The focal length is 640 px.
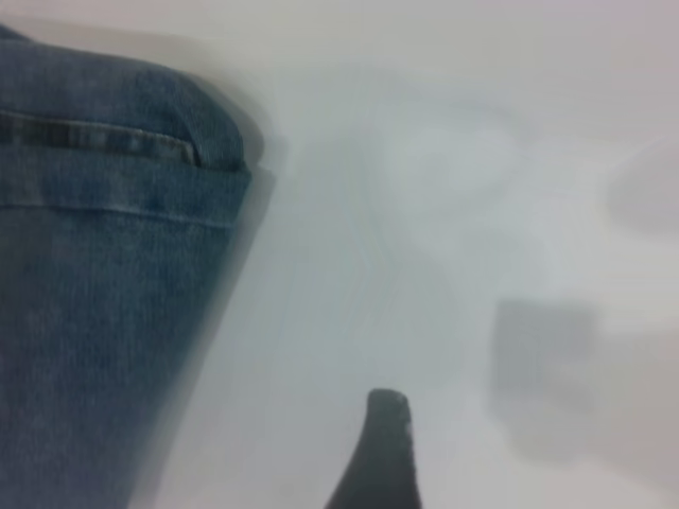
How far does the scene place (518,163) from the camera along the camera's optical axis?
0.230 metres

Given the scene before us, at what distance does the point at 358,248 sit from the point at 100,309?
101 millimetres

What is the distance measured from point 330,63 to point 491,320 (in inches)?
4.61

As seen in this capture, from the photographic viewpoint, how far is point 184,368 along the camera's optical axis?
274 millimetres

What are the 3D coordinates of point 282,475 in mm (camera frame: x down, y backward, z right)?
(87, -260, -21)

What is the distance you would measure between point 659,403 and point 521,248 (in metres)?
0.067

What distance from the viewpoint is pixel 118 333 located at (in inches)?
9.72

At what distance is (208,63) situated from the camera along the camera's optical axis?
0.889ft

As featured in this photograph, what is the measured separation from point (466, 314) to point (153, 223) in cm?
12.3

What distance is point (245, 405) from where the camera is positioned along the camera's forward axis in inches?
10.50

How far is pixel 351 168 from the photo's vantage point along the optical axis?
0.251m

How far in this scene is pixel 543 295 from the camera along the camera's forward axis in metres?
0.225

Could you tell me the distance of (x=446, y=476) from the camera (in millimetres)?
239

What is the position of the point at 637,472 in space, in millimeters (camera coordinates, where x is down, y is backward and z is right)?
(70, -216, 100)

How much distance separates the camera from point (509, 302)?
23.0 centimetres

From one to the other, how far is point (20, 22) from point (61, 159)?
9.5cm

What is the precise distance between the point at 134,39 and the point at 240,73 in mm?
54

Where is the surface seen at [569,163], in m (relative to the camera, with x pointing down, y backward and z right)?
(-0.033, -0.224, 0.081)
